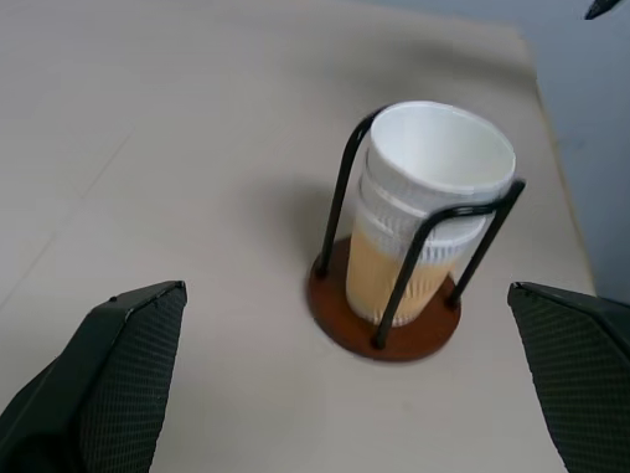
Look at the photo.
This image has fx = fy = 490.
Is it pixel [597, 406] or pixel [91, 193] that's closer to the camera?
Looks like pixel [597, 406].
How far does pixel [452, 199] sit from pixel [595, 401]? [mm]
About 172 mm.
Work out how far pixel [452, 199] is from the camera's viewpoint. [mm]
Pixel [452, 199] sits about 239 mm away.
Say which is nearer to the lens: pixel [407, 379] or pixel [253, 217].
Pretty sure it's pixel [407, 379].
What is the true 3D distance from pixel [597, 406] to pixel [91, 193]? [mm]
Just about 383 mm.
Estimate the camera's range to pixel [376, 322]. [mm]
315 mm or so.
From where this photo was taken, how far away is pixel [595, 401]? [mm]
74 mm from the camera.
